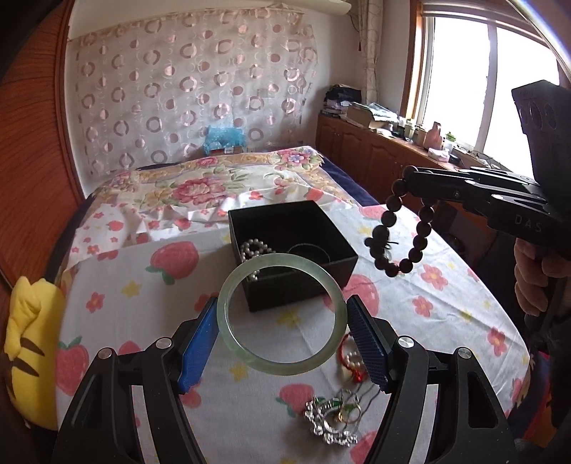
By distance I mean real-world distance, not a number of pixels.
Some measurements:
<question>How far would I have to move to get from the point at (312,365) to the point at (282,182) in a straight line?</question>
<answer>I get 1077 mm.</answer>
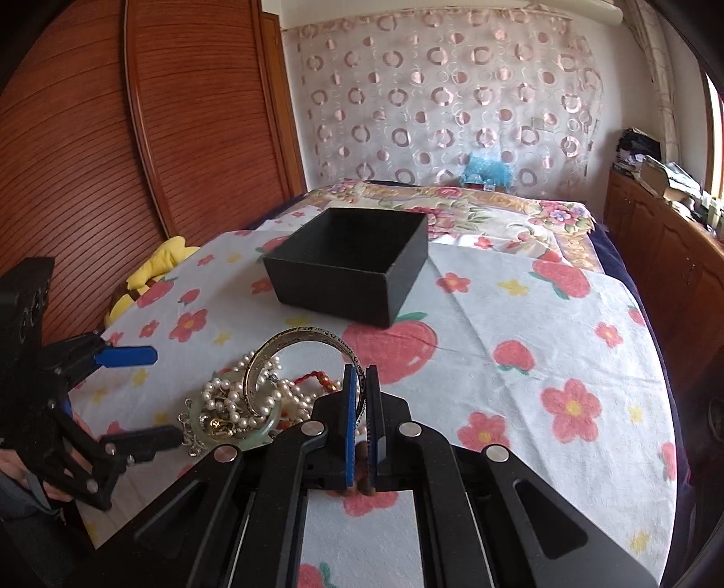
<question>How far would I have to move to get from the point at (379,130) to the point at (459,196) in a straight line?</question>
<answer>I get 1053 mm.</answer>
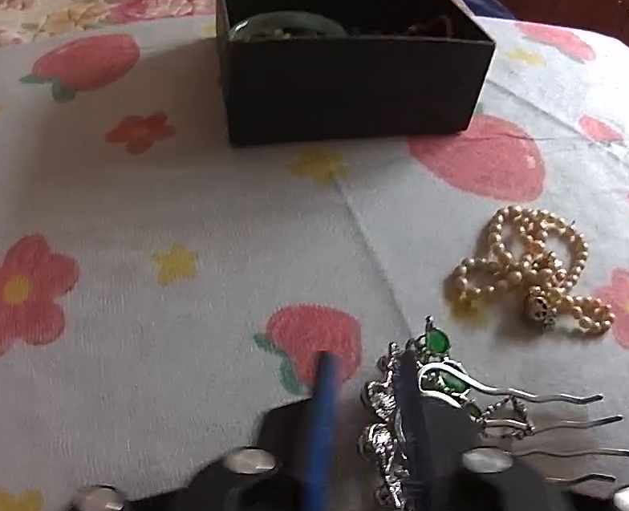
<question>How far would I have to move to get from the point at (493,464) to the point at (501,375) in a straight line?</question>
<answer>I get 95 mm.</answer>
